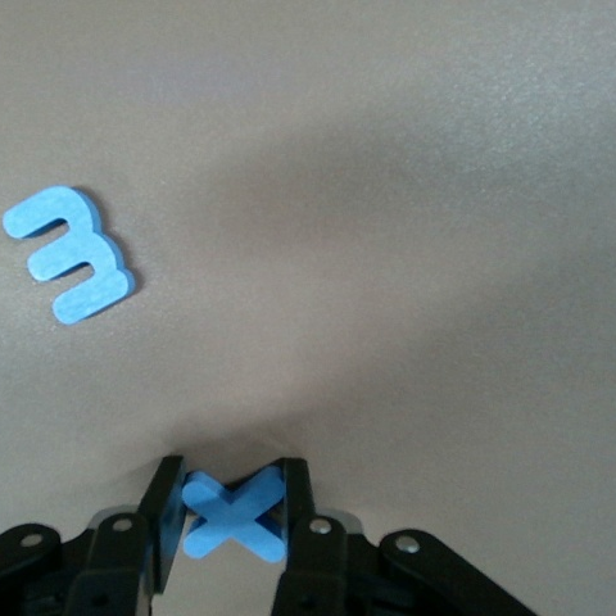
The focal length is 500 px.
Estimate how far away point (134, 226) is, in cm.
14.5
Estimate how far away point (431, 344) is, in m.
0.15
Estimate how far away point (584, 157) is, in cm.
13.9
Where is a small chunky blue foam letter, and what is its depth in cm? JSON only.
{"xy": [82, 247], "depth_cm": 14.0}
